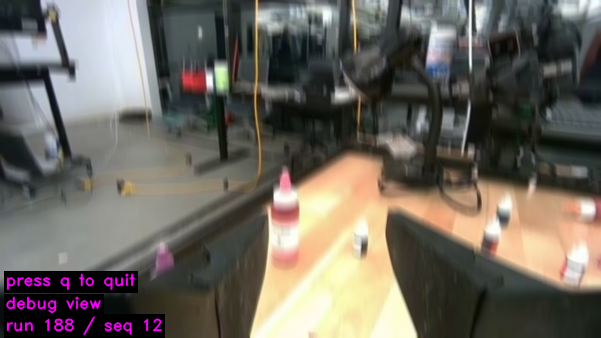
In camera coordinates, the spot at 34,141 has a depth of 2.8 m.
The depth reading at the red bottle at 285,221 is 0.4 m.
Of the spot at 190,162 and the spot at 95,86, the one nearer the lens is the spot at 190,162.
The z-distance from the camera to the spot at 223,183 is 2.7 m.
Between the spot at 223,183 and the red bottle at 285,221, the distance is 2.4 m.
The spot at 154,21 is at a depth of 4.3 m.
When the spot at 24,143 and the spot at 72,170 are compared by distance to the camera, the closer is the spot at 24,143.
